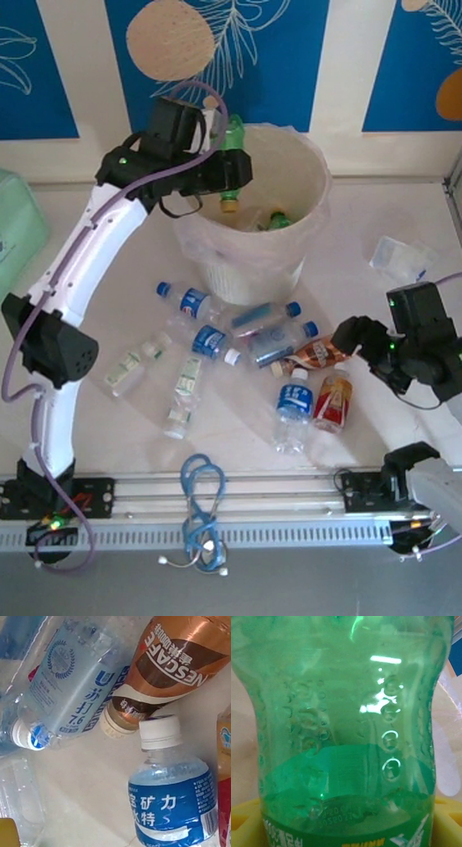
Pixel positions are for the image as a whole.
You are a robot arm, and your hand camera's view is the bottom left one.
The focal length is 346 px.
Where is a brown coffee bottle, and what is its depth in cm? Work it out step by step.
Pixel: (187, 652)
Endpoints: (152, 617), (218, 670)
Size in pixels = √((218 - 152)² + (670 - 617)²) = 85 px
Physical size ≈ 5.5 cm
Depth = focal length × physical size / size in pixels = 346 × 5.5 / 85 = 22.4 cm
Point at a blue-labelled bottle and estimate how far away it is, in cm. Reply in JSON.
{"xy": [174, 828], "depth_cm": 23.0}
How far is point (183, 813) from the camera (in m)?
0.230
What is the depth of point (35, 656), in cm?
28.2
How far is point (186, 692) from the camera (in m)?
0.236
